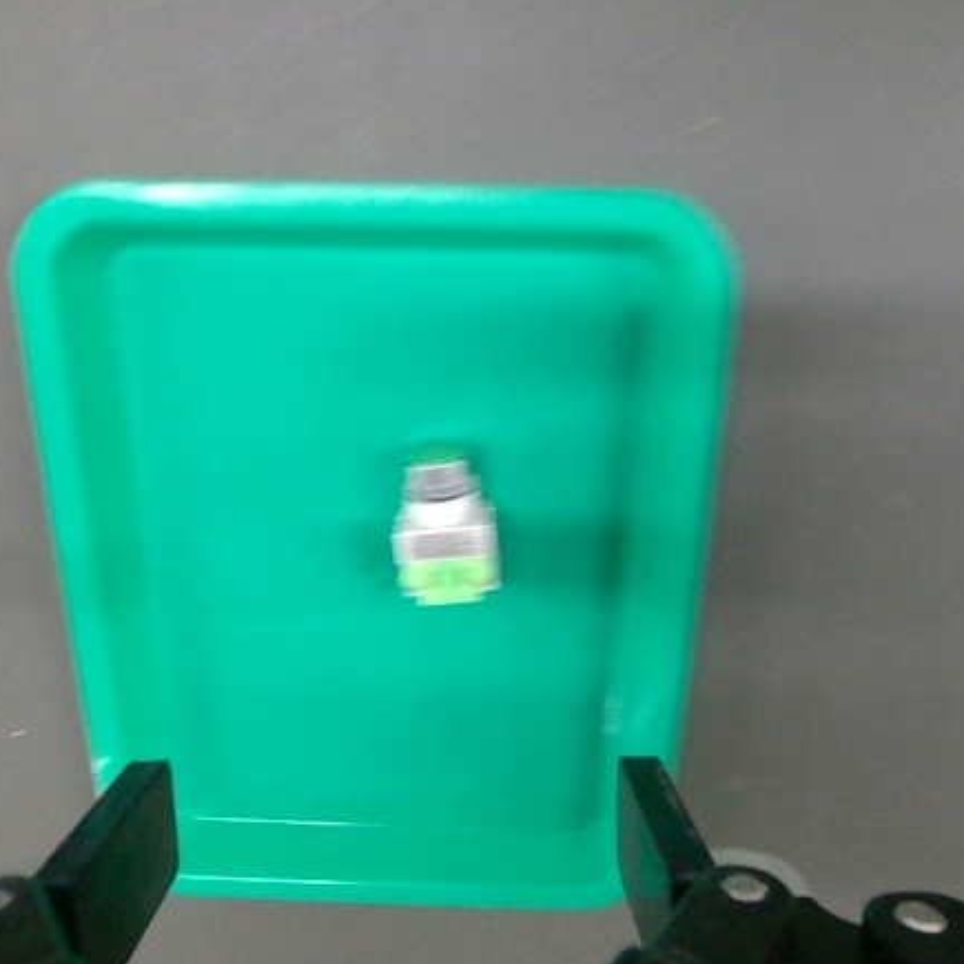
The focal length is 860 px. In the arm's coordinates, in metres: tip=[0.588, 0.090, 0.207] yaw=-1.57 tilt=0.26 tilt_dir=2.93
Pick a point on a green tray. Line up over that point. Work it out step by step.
Green tray: at (251, 346)
Where the gripper would land: (451, 496)
Gap right in the picture ≈ -0.081 m
Gap up in the picture ≈ 0.057 m
Picture right, in the arm's axes = (cos(yaw), sin(yaw)) = (cos(-1.57), sin(-1.57)) = (0.001, -1.000)
Picture up, in the arm's axes = (-sin(yaw), cos(yaw)) = (1.000, 0.001)
Move = gap right × picture right + gap up × picture up = -0.081 × (0.001, -1.000) + 0.057 × (1.000, 0.001) = (0.057, 0.081) m
Target = tip + move = (0.588, 0.090) + (0.057, 0.081) = (0.645, 0.171) m
Length of the move = √(0.057² + 0.081²) = 0.099 m
Lined up before the move (within 0.02 m)? 0.099 ≥ 0.02, so no
